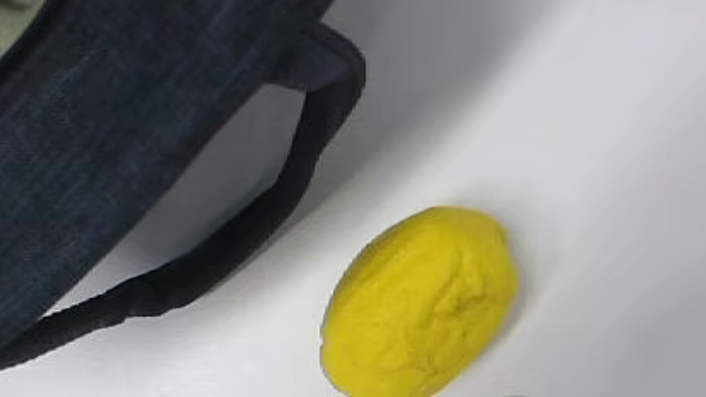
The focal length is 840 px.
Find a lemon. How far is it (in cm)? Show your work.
Pixel: (421, 308)
Endpoints: (336, 388), (500, 223)
Apparent span = √((500 - 336)² + (388 - 223)²) = 233 px
Real span ≈ 7.0 cm
Depth = focal length × real span / apparent span = 840 × 7.0 / 233 = 25.2 cm
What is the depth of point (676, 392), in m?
0.268
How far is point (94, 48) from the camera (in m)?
0.156
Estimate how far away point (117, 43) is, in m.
0.155
